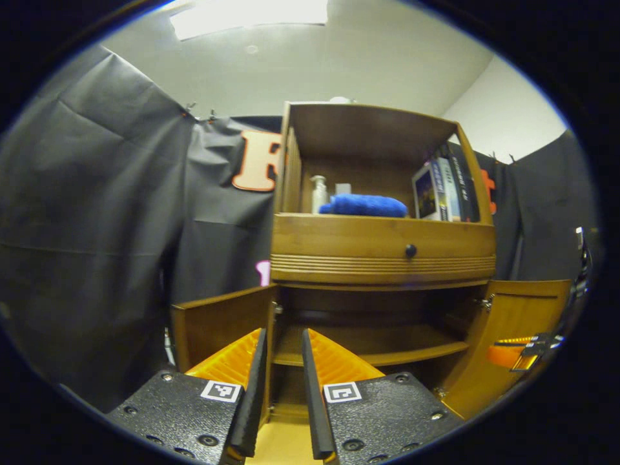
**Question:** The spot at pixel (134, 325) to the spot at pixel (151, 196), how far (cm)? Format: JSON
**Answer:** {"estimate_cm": 45.8}

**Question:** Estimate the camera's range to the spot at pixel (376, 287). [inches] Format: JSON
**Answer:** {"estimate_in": 14.8}

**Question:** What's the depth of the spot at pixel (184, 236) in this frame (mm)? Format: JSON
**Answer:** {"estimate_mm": 613}

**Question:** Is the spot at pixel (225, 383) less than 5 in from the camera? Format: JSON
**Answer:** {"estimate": true}

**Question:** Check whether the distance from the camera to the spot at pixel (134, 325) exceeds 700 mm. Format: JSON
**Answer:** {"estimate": false}

